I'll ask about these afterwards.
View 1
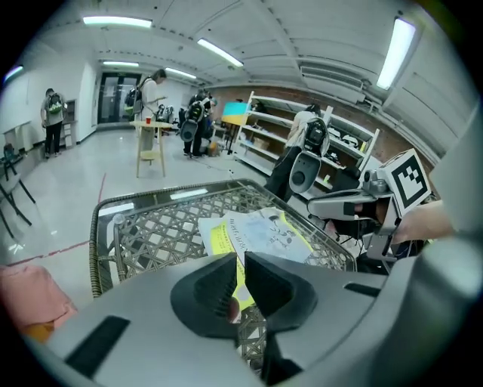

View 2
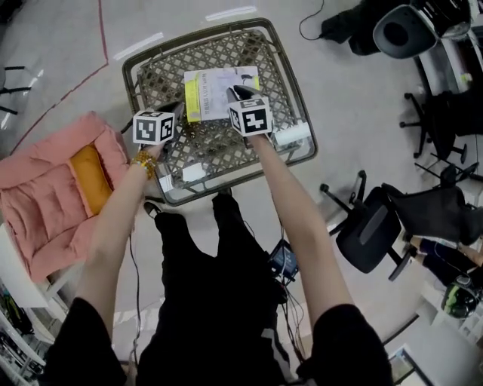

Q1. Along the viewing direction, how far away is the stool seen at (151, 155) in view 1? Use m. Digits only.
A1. 1.35

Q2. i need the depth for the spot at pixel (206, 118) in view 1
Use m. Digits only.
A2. 2.11

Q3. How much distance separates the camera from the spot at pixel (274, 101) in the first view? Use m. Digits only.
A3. 2.19

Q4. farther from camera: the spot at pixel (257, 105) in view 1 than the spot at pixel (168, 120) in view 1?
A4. no

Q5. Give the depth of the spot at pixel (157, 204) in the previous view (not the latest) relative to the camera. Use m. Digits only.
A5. 0.27

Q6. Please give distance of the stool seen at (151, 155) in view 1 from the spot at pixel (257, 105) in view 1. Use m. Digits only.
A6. 2.69

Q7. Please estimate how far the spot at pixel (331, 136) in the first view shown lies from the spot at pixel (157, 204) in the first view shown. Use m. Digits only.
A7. 2.70

